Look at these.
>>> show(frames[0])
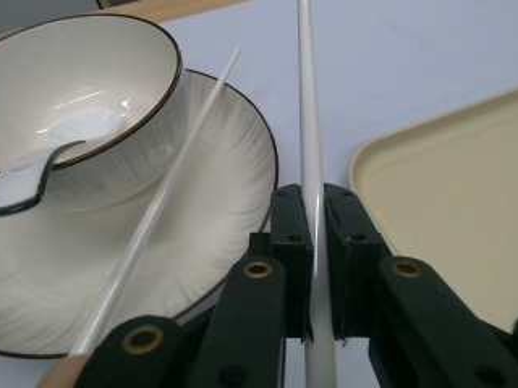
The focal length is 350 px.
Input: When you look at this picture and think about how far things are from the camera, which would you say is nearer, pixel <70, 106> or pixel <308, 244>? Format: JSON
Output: {"value": "pixel <308, 244>"}
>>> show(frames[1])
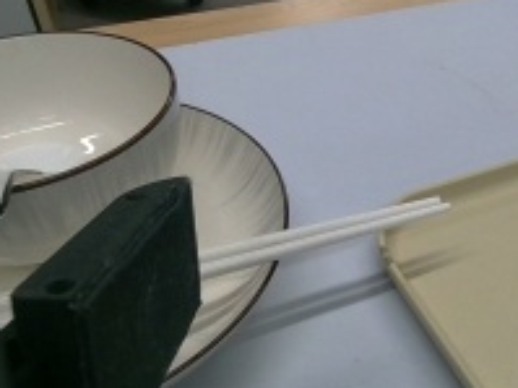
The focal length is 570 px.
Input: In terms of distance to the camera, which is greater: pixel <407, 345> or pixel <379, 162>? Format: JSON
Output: {"value": "pixel <379, 162>"}
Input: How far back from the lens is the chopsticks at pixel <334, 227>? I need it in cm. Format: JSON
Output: {"value_cm": 22.4}
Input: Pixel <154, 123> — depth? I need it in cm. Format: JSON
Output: {"value_cm": 21.7}
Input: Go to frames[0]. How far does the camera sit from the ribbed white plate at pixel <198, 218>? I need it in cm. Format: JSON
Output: {"value_cm": 19.7}
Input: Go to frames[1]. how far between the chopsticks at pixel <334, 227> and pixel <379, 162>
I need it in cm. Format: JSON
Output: {"value_cm": 9.4}
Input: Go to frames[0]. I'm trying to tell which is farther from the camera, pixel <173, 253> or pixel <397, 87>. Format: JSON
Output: {"value": "pixel <397, 87>"}
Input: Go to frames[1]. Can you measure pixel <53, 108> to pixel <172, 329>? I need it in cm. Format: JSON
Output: {"value_cm": 21.0}
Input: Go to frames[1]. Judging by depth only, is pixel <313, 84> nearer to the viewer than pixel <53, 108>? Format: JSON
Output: {"value": false}
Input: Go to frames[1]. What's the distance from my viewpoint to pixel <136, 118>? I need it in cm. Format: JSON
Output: {"value_cm": 26.8}
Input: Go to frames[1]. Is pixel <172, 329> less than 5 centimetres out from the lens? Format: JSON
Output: {"value": false}
